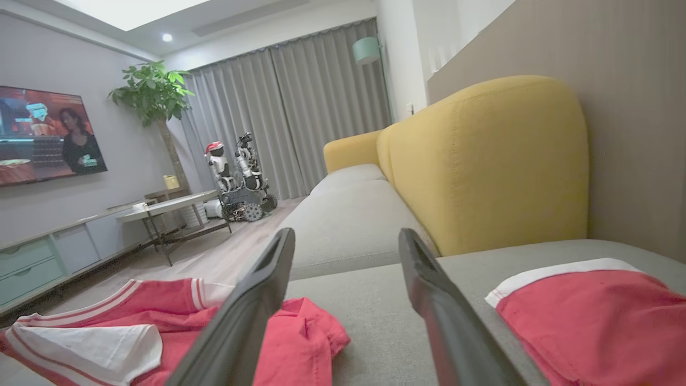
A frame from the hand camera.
Input: Let me check the distance from the yellow backrest located at (482, 161) to the garment located at (300, 332).
Output: I'd say 485 millimeters.
Input: Can you measure the low table located at (165, 206) to pixel (263, 296)?
Output: Close to 2367 millimeters.
Input: Which lies at a shorter distance from the camera: pixel (364, 55) or the garment located at (300, 332)?
Output: The garment located at (300, 332) is closest.
Input: The low table located at (165, 206) or the yellow backrest located at (482, 161): which one is farther away from the camera?
Output: The farther one is the low table.
Input: Who's closer to the camera, pixel (263, 296) or pixel (476, 260)?
Output: Pixel (263, 296) is nearer.
Input: Not the pixel distance, the real one: how far is pixel (476, 260) from pixel (452, 104)?
Output: I'd say 344 millimeters.
